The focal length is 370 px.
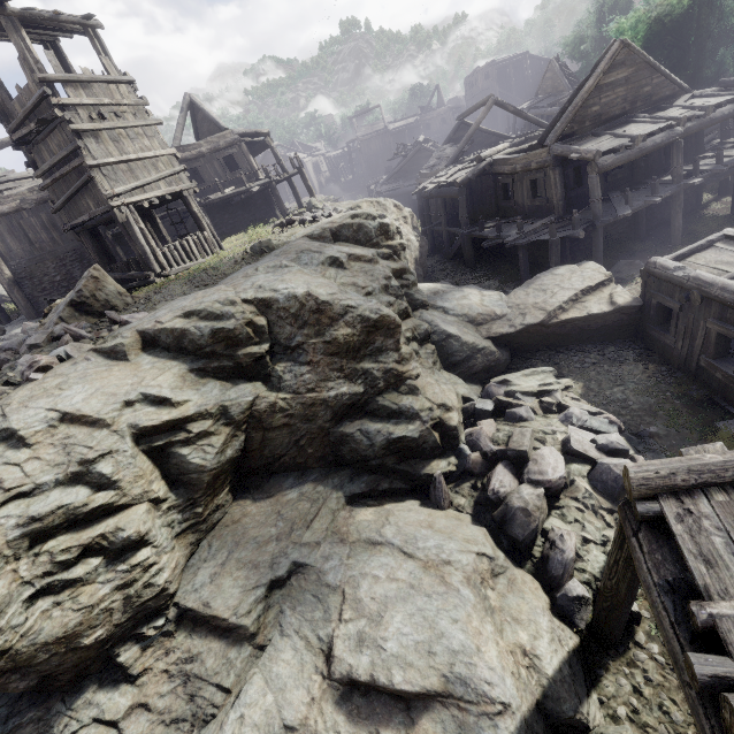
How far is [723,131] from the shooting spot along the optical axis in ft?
65.2

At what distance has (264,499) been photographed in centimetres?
842

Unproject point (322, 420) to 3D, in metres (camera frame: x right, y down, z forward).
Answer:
(-1.06, 1.28, 8.81)

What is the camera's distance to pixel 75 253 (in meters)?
20.1

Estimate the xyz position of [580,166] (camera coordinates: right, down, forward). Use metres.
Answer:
(10.20, -9.60, 17.59)

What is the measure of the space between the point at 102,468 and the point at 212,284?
22.0 ft

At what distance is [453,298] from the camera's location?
1532 centimetres

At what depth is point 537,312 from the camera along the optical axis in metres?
13.1

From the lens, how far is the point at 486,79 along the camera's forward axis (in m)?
56.0

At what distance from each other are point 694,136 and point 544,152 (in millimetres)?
9107

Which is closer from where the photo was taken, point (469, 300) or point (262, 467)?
point (262, 467)

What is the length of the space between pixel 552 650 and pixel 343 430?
556cm

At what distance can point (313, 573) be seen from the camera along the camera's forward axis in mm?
7318

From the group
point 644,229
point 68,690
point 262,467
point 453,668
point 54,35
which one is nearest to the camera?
point 453,668

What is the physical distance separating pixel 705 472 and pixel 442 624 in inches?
172

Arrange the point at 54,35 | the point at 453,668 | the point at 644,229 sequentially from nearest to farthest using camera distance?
the point at 453,668 → the point at 54,35 → the point at 644,229

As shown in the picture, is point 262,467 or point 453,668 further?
point 262,467

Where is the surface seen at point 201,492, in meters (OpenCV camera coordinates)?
(-3.22, 2.45, 7.17)

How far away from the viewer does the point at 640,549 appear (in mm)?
3998

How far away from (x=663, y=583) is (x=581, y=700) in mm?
3508

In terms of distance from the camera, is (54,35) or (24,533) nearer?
(24,533)

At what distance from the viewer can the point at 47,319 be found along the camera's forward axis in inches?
415

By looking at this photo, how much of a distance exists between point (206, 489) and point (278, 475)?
2.00 m
